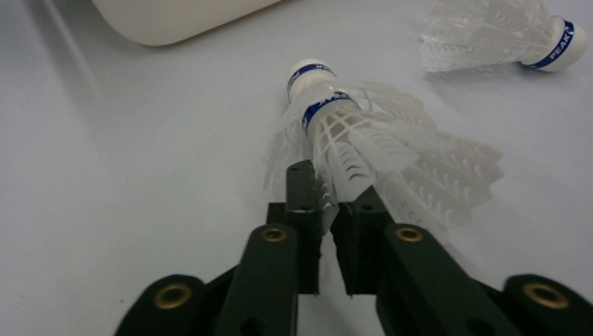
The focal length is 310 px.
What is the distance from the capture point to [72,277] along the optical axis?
11.8cm

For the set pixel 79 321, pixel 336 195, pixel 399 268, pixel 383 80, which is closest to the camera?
pixel 399 268

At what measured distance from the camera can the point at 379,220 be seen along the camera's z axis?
7.4cm

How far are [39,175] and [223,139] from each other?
0.088 meters

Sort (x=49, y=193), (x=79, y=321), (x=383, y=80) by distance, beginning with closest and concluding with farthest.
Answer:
(x=79, y=321) < (x=49, y=193) < (x=383, y=80)

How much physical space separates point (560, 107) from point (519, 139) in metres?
0.038

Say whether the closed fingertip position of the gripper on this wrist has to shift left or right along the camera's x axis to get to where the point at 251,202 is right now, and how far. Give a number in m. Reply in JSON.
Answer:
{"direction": "left", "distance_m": 0.029}

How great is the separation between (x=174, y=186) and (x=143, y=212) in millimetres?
17

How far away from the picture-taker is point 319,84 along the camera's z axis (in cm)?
11.8

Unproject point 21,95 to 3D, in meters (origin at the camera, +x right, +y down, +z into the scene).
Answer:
(-0.158, -0.041, 0.174)

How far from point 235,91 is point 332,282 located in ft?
0.378

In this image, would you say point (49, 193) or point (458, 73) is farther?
point (458, 73)

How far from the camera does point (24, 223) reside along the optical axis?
13.1 cm

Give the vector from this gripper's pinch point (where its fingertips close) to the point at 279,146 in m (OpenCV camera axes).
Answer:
(-0.017, -0.017, 0.034)

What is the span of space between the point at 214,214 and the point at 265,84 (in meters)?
0.083

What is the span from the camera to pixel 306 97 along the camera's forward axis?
0.372 feet

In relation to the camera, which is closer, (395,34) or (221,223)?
(221,223)

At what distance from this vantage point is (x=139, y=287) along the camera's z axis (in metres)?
0.116

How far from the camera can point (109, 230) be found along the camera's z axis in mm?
129

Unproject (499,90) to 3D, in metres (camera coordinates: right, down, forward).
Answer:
(0.116, -0.044, 0.172)

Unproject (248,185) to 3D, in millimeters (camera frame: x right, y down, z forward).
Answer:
(-22, 8, 140)

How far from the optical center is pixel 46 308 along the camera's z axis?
11.2 cm

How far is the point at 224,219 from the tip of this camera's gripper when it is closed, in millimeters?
46

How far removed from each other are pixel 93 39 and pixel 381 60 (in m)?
0.190

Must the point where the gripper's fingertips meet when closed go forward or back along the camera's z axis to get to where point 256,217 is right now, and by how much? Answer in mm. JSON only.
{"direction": "forward", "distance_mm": 19}

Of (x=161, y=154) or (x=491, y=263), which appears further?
(x=161, y=154)

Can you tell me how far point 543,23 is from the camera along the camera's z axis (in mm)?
158
